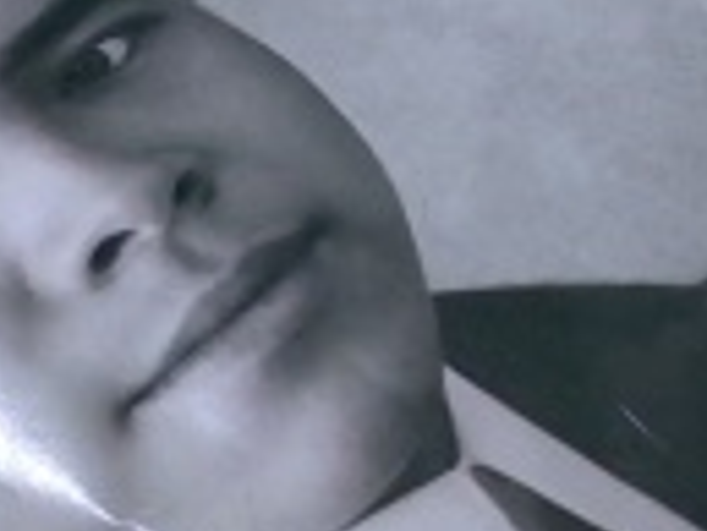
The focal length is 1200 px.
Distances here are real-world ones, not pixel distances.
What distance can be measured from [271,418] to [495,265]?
1.10 inches

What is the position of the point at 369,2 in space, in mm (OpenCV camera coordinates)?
(2, -31, 144)

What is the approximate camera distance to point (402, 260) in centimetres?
12.2

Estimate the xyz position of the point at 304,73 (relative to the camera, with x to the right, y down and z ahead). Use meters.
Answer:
(-0.006, -0.022, 0.138)

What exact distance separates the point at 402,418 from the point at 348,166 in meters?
0.031

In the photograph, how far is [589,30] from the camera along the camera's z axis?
0.138 m

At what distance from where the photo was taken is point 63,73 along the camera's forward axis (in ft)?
0.463

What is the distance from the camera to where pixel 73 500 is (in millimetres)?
107

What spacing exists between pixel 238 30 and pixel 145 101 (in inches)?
0.58

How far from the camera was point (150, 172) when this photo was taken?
13.1 centimetres

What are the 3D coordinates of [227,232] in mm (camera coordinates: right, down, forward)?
(-13, -3, 125)

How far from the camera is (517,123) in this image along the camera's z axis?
131 mm

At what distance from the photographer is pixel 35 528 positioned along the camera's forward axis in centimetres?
10.1

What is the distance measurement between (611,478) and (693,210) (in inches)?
1.26

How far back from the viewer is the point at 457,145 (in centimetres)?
13.0

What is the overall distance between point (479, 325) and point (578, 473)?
18 mm

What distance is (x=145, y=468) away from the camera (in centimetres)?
11.0

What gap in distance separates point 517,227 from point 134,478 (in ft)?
0.152
